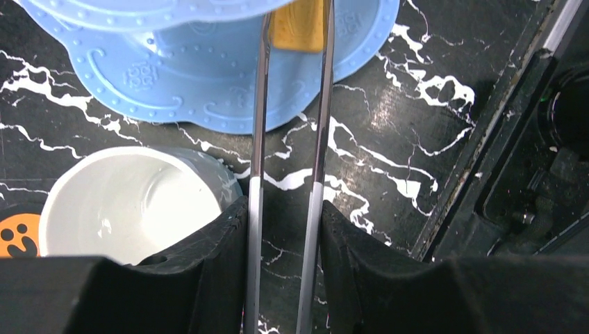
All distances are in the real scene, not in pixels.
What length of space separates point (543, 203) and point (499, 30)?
0.13 meters

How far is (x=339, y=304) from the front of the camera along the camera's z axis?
3.41 inches

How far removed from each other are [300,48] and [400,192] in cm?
12.7

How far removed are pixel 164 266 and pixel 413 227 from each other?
204 mm

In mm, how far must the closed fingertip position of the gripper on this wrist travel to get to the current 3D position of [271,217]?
80

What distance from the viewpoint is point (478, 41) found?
0.723ft

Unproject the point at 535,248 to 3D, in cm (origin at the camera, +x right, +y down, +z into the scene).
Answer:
(18.9, 6.0, 22.7)

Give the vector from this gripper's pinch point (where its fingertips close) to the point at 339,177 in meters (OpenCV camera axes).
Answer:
(0.040, -0.012, 0.076)

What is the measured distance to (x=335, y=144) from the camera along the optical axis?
0.733 ft

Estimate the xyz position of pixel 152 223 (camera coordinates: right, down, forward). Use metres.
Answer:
(-0.099, 0.039, 0.216)

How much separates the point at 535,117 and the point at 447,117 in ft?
0.21

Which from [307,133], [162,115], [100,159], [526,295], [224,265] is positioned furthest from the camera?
[307,133]

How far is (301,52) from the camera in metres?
0.21

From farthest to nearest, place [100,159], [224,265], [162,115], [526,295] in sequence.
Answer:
[162,115] > [100,159] > [224,265] > [526,295]

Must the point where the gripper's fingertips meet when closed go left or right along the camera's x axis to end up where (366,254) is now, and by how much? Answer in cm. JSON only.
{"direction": "right", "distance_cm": 2.3}

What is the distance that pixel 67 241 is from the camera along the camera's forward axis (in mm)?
144

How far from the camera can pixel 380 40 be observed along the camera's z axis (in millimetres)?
201

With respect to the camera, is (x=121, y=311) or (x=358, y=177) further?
(x=358, y=177)

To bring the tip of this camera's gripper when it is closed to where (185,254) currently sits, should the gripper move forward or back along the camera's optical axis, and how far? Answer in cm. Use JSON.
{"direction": "back", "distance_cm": 6.9}

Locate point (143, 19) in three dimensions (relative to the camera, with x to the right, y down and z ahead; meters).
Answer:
(-0.051, -0.052, 0.103)

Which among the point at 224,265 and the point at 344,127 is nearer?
the point at 224,265

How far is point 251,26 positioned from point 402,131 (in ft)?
0.44

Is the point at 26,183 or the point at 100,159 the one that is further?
the point at 26,183

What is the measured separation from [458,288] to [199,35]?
0.739ft

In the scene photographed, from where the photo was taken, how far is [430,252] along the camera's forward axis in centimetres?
23.2

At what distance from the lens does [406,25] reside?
0.718ft

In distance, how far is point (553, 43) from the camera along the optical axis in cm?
22.0
